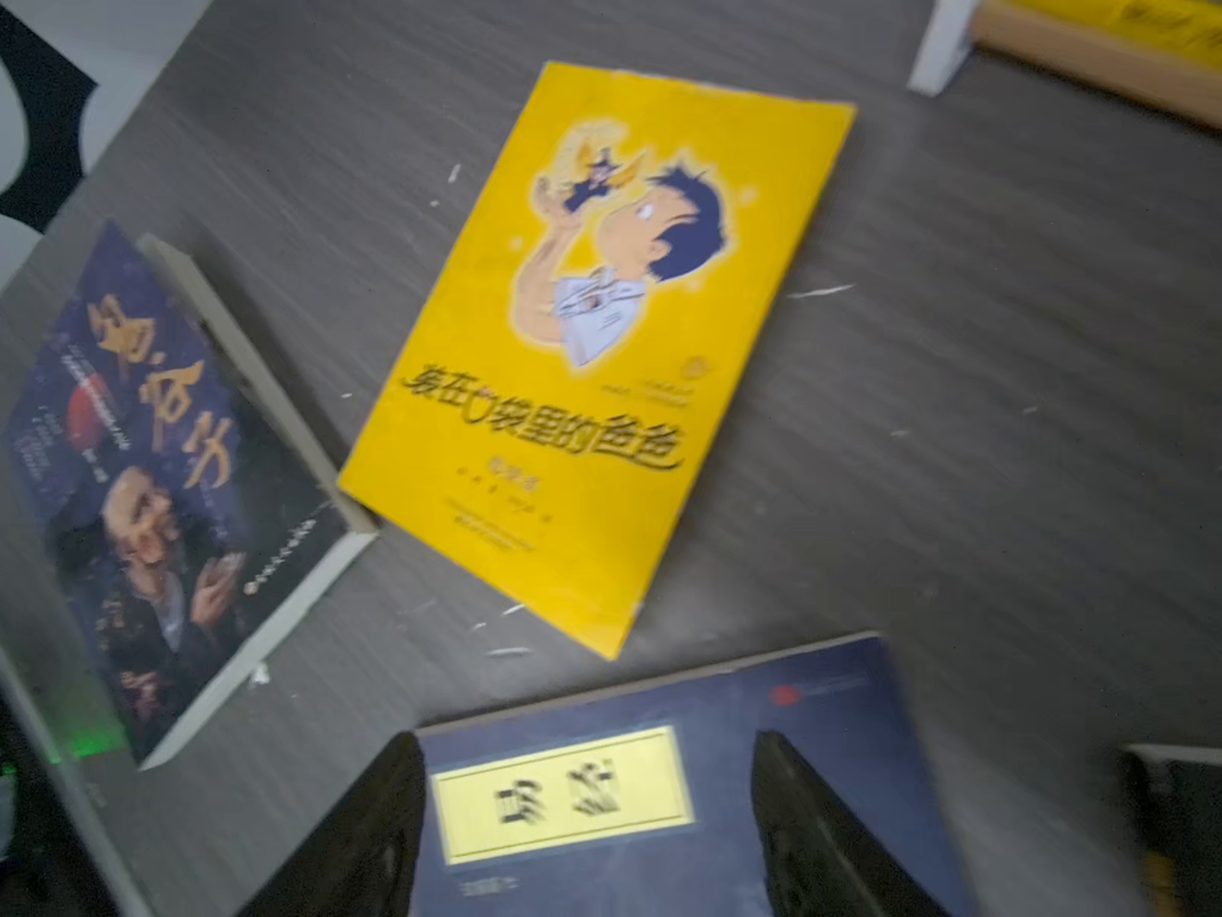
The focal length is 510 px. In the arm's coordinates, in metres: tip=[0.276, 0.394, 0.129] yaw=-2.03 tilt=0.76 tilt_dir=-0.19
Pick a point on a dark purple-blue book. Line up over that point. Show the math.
Dark purple-blue book: pixel (195, 526)
Spot straight below the gripper: (649, 684)
Offset right in the image ≈ -0.209 m
Offset up in the image ≈ 0.060 m
Image right, in the arm's axes = (cos(yaw), sin(yaw)) = (cos(-2.03), sin(-2.03)) = (-0.443, -0.896)
Image up, in the arm's axes = (-sin(yaw), cos(yaw)) = (0.896, -0.443)
Move = offset right · image right + offset up · image up = -0.209 · (-0.443, -0.896) + 0.060 · (0.896, -0.443) = (0.146, 0.161) m
New position = tip + move = (0.276, 0.394) + (0.146, 0.161) = (0.422, 0.555) m
Distance to move = √(0.146² + 0.161²) = 0.217 m
Lined up before the move (within 0.02 m)? 0.217 ≥ 0.02, so no
